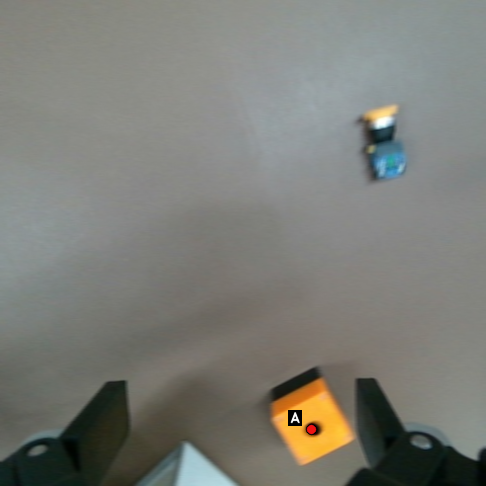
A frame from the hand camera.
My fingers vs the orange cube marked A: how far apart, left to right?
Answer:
Roughly 6.9 centimeters to the right for the orange cube marked A.
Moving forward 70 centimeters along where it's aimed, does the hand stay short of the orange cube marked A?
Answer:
no
